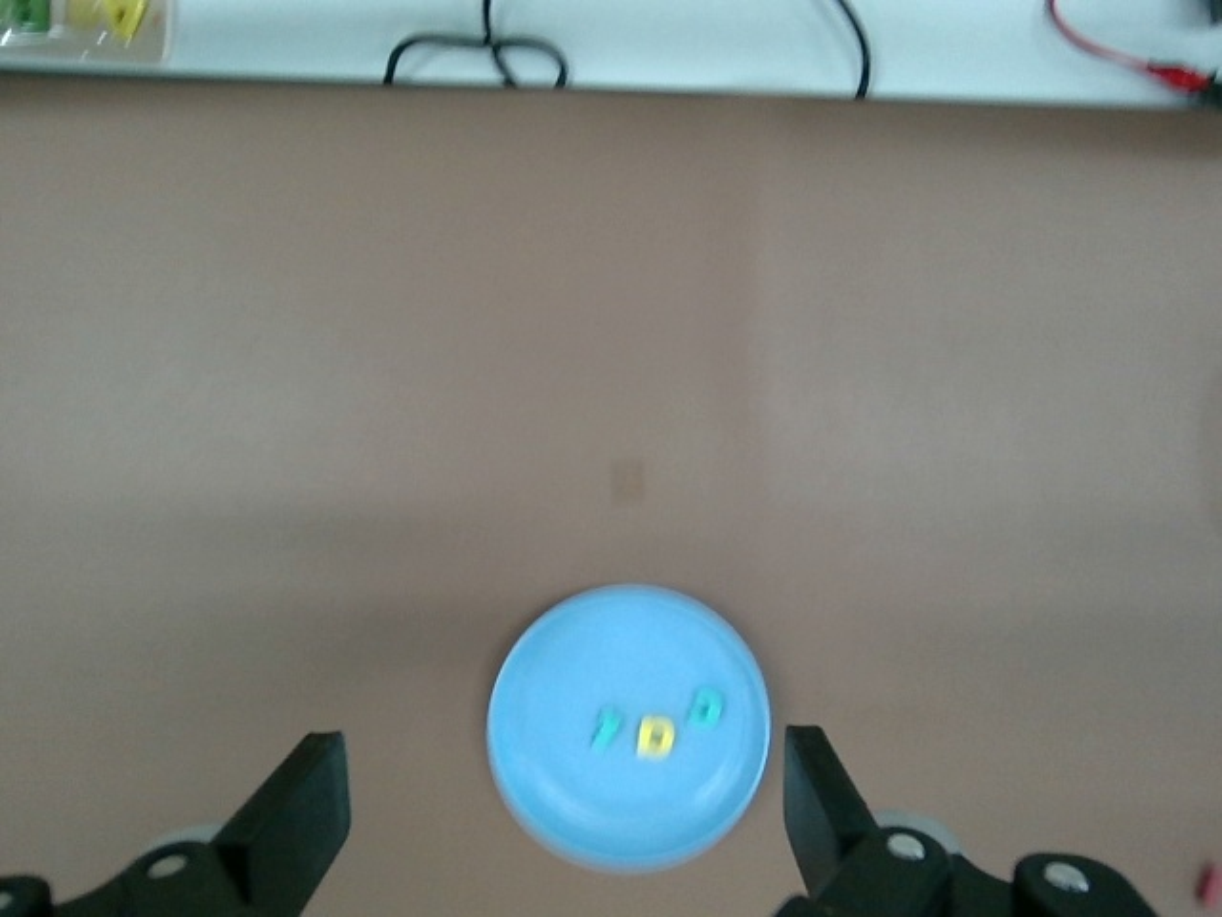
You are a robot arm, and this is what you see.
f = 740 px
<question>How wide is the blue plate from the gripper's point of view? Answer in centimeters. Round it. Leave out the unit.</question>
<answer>20</answer>
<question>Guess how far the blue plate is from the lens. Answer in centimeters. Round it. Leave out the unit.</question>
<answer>54</answer>
